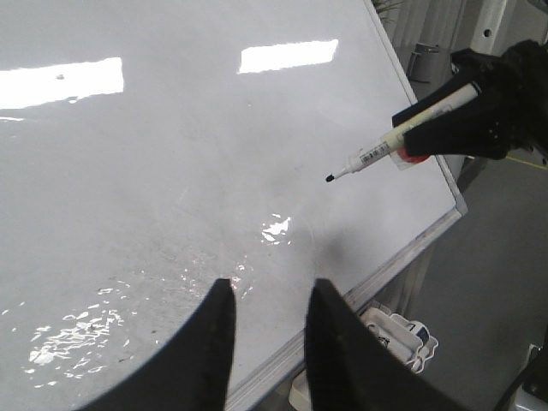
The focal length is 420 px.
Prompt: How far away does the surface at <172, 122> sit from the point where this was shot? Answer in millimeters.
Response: 338 mm

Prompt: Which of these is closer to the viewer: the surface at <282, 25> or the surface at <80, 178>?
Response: the surface at <80, 178>

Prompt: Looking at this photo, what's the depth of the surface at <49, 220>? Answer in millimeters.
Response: 257 mm

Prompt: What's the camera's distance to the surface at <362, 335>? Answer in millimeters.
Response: 90 mm

